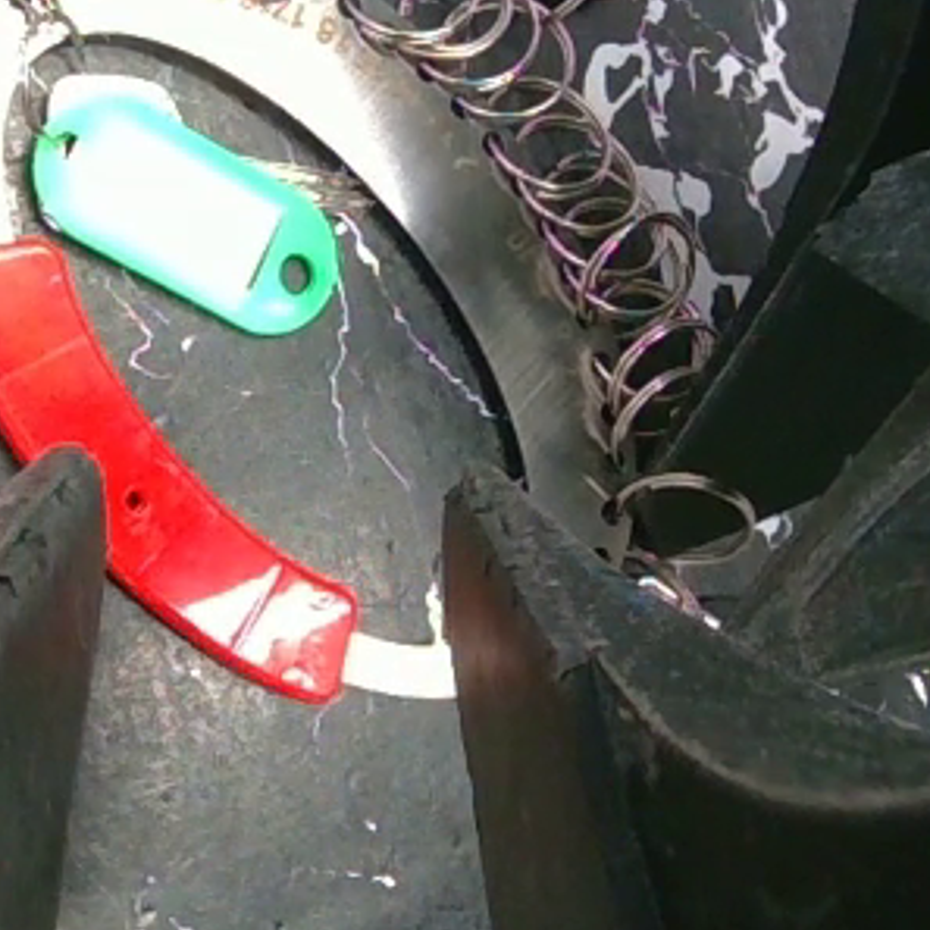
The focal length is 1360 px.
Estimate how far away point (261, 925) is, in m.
0.19
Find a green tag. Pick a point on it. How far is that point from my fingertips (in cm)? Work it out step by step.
Where the fingertips would meet: pixel (266, 484), depth ≈ 14.9 cm
Green tag: pixel (151, 192), depth ≈ 19.2 cm
Forward = object depth − fingertip depth = 19.2 − 14.9 = 4.3 cm
Right of the fingertips ≈ -1.7 cm
Down from the fingertips ≈ -3.6 cm
Distance = √(forward² + right² + down²) = √(4.3² + (-1.7)² + (-3.6)²) = 5.9 cm
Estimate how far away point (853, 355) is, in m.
0.21
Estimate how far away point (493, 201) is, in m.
0.22
